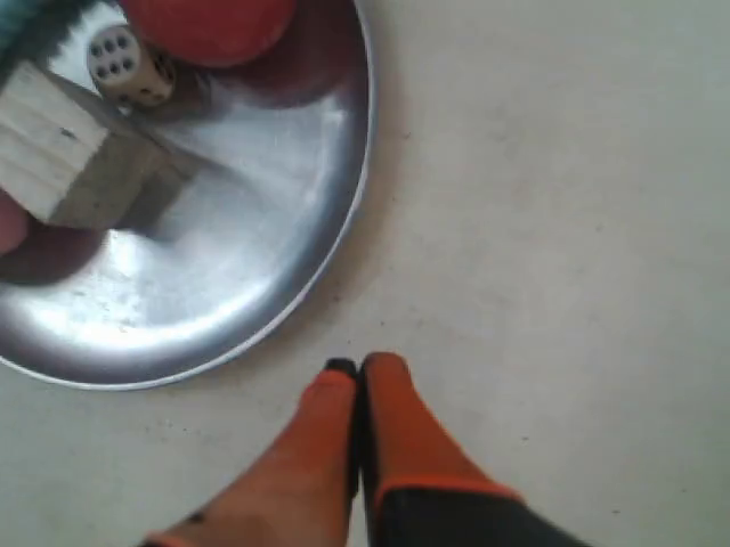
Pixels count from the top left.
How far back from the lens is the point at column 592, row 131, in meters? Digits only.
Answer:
0.261
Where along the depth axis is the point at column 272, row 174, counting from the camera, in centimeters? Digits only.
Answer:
27.7
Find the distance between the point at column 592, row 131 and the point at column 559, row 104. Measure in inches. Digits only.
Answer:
0.8
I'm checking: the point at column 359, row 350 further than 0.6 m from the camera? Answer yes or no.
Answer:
No.
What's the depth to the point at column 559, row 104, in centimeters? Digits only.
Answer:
26.3
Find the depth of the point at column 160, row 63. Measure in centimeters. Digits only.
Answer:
26.0
